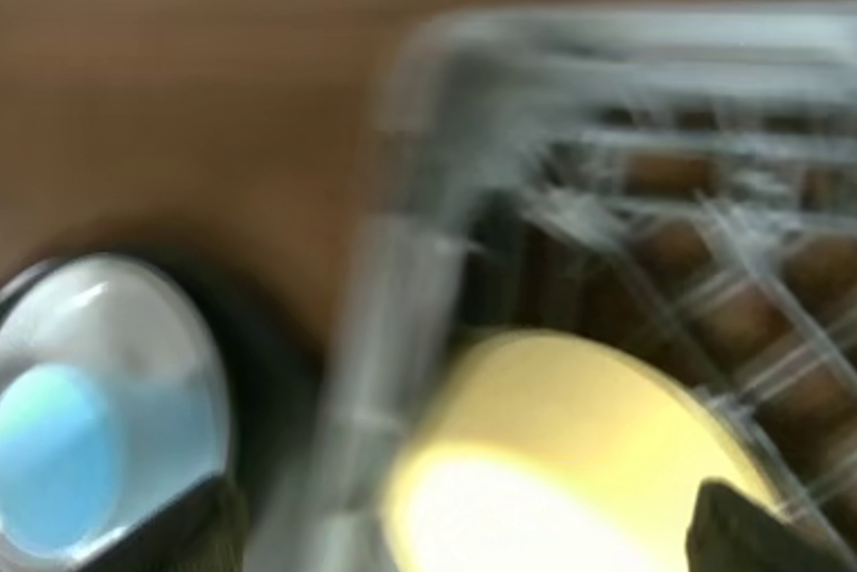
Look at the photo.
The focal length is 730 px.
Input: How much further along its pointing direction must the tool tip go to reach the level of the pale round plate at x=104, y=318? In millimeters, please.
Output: 282 millimeters
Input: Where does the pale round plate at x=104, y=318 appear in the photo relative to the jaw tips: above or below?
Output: above
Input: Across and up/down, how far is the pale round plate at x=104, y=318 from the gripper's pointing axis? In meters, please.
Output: left 0.203 meters, down 0.137 meters
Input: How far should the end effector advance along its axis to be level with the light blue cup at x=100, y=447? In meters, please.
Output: 0.170 meters
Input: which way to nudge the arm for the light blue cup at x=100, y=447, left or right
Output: left
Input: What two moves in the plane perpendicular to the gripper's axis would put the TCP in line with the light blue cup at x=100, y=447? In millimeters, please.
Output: left 153 millimeters, down 133 millimeters
